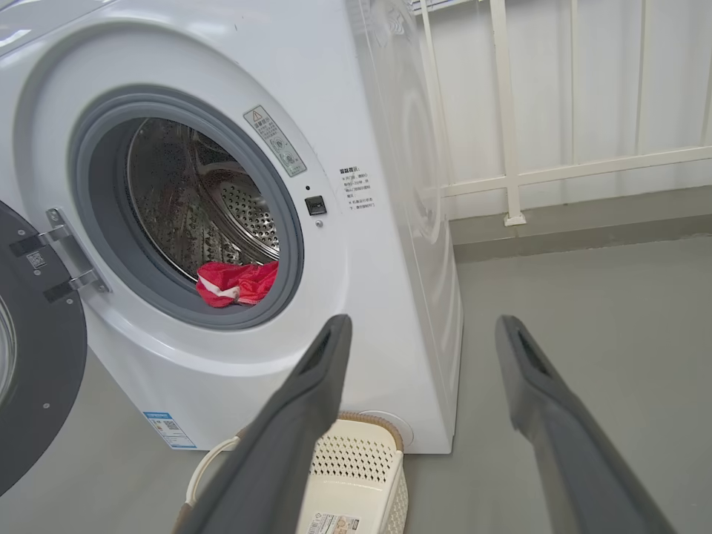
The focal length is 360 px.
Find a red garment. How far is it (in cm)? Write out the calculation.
Position in the image: (232, 282)
Endpoints: (236, 264), (237, 301)
Size in the image = √((237 - 236)² + (301 - 264)²) = 37 px
Real size ≈ 6.5 cm
Depth = focal length × real size / size in the image = 360 × 6.5 / 37 = 63.2 cm
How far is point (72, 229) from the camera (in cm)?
50.5
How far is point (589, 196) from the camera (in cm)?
130.0
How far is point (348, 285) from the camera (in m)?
0.460
